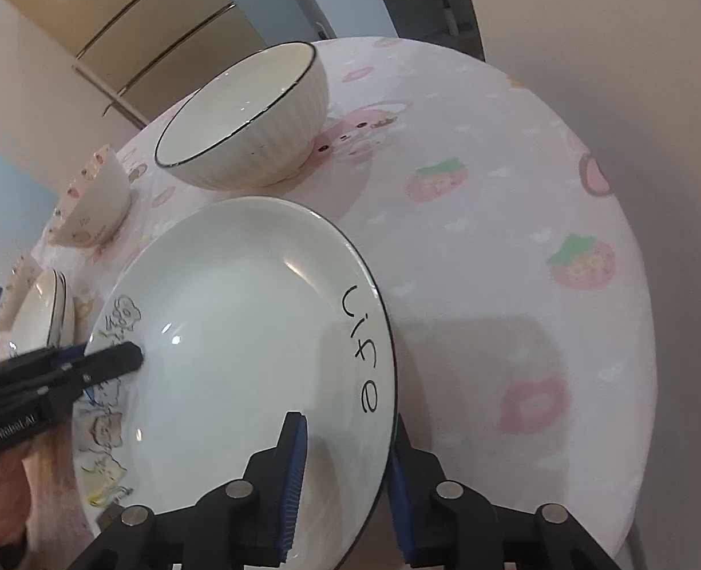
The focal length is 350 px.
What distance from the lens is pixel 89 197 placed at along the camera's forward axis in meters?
0.247

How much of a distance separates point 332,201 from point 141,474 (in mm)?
185

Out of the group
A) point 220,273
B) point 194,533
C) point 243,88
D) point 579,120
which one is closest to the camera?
point 194,533

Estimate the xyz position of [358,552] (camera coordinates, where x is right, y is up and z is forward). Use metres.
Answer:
(0.004, -0.098, 0.103)

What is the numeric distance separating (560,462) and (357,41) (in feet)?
1.191

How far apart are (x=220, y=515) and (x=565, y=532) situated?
78 millimetres

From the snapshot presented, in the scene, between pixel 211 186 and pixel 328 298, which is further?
pixel 211 186

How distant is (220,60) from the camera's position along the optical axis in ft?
3.275

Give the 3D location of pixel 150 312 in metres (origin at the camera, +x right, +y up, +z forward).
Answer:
(-0.121, -0.014, 0.188)

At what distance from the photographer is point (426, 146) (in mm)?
182

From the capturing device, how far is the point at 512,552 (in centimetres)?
5.7

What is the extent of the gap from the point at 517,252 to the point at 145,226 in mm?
288

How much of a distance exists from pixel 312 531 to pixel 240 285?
122 millimetres

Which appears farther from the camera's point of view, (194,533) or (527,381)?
(527,381)

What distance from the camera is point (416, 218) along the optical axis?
16.2 centimetres

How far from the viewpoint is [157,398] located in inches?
6.58

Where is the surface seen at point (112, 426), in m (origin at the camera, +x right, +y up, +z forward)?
(-0.141, -0.078, 0.160)

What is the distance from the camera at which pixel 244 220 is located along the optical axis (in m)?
0.172

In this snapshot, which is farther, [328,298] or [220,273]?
[220,273]

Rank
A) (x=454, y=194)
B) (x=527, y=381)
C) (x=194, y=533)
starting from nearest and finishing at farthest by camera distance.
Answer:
(x=194, y=533) < (x=527, y=381) < (x=454, y=194)

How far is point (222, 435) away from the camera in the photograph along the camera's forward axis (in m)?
0.144

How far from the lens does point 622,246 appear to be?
11.7 centimetres

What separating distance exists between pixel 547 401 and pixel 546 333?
2.5cm
